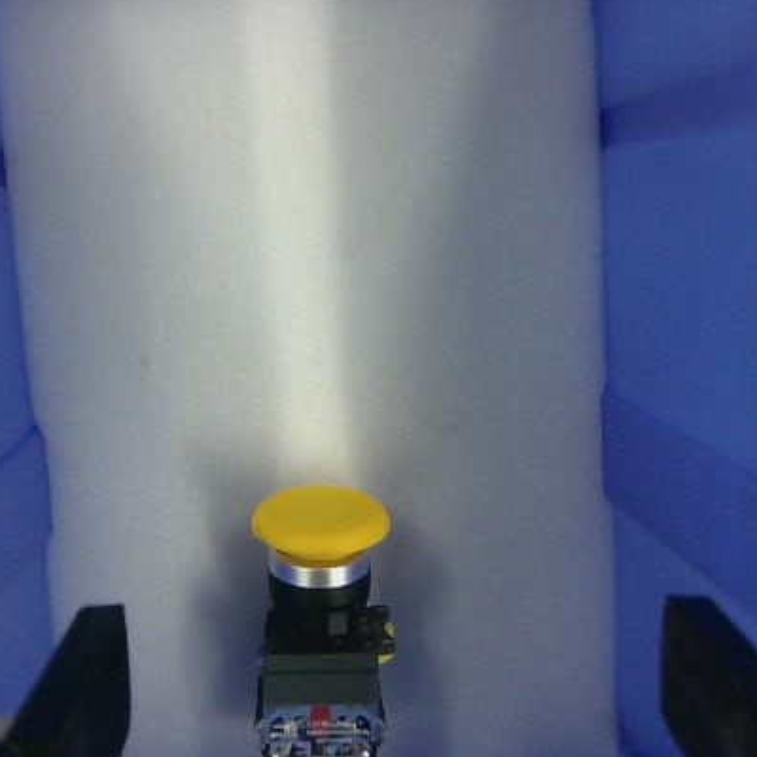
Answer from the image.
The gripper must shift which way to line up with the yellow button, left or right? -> left
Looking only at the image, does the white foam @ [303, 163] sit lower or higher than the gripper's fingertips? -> higher
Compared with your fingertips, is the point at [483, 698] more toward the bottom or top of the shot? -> bottom
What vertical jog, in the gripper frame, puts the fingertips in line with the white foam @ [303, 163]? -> 0.088m up
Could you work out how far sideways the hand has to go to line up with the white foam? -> 0.019m to the left
